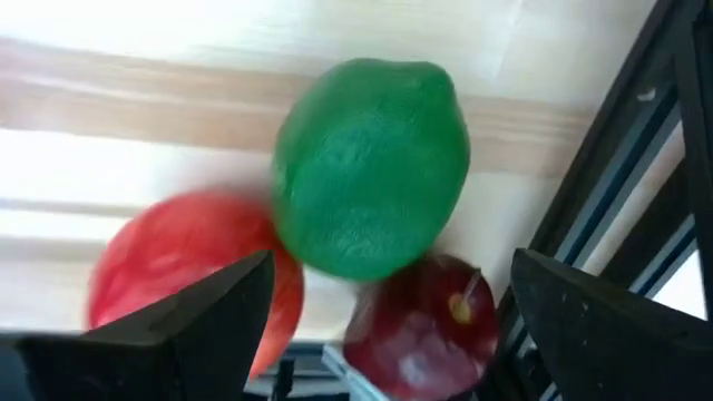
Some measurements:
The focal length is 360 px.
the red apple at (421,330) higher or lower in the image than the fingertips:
lower
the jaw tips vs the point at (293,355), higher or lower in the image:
higher
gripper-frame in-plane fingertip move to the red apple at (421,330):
right: 15 mm, then down: 45 mm
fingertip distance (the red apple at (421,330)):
53 mm
